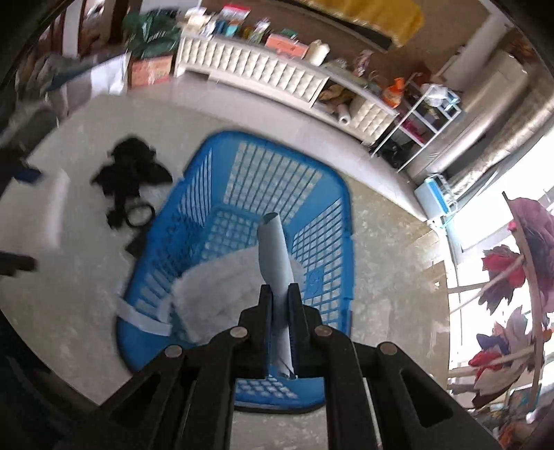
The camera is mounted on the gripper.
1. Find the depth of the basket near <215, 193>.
about 28.7 cm
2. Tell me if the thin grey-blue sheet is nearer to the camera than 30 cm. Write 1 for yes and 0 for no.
1
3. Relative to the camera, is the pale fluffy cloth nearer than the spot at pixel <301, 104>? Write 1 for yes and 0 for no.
1
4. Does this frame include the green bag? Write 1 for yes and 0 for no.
0
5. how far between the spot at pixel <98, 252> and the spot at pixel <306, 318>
about 29.8 cm
